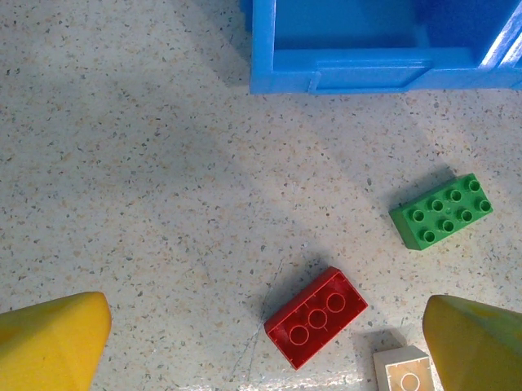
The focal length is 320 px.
which object is closer to the fingertips, the blue tray at pixel (x=419, y=60) or the red lego at pixel (x=312, y=318)? just the name please. Answer in JSON.

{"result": "red lego"}

Going by the photo, to move the green lego at pixel (x=455, y=204) to where the red lego at pixel (x=312, y=318) is, would you go right or left? Answer in JSON.

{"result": "left"}

With respect to the picture, does the green lego at pixel (x=455, y=204) head down or up to reach the red lego at pixel (x=312, y=318)? Answer in JSON.

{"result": "down"}

In the direction the gripper is pointing, would moving 70 mm take the fingertips beyond the green lego at pixel (x=455, y=204)? Answer in JSON.

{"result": false}

